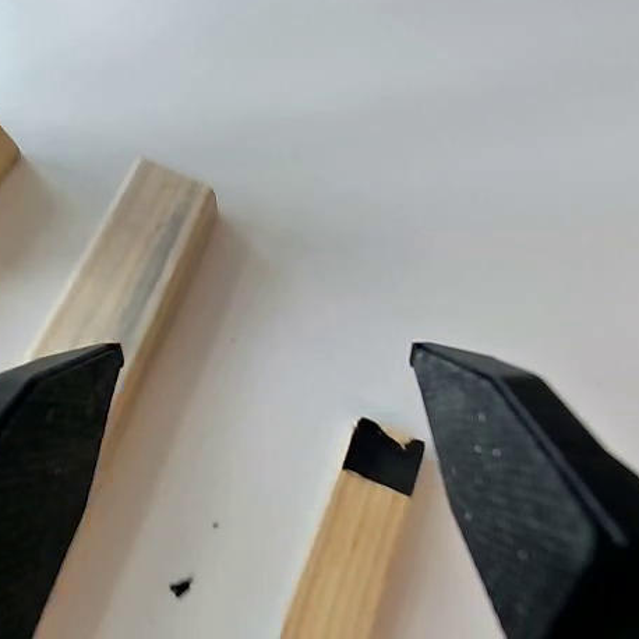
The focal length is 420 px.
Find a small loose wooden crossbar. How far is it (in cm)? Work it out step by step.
Location: (355, 542)
Edges: (320, 527), (392, 553)
Apparent size = sqrt((392 - 320)**2 + (553 - 527)**2) = 77 px
Physical size ~ 2.5 cm
Depth = focal length * physical size / apparent size = 420 * 2.5 / 77 = 13.6 cm
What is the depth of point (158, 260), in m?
0.17
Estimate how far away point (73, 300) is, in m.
0.16
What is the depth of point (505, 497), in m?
0.07
